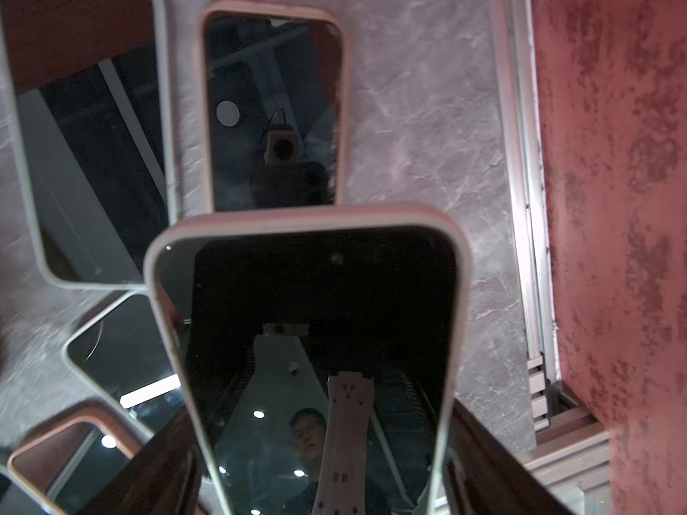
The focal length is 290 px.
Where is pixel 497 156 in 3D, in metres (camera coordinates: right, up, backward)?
(0.099, 0.062, -0.199)

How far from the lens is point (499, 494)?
0.07 m

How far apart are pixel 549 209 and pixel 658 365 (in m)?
0.12

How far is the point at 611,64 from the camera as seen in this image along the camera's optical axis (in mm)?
179

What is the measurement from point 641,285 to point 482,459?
0.21 metres

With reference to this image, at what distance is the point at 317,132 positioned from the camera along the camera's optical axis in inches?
6.62

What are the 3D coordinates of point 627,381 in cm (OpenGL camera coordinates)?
(21.8, -9.0, -24.5)

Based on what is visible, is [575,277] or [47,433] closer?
[47,433]

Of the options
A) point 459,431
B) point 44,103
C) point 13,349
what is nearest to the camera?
point 459,431

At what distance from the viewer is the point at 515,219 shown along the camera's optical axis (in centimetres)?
21.7

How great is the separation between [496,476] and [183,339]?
8.1 cm

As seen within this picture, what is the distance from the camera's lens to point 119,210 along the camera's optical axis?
0.15 metres

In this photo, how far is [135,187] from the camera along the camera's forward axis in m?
0.15

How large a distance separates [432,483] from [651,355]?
225 millimetres

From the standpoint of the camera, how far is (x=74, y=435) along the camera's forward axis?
189mm

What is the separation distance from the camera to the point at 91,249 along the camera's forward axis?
6.17 inches

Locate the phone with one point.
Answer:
(321, 321)

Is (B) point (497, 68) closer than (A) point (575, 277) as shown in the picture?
Yes
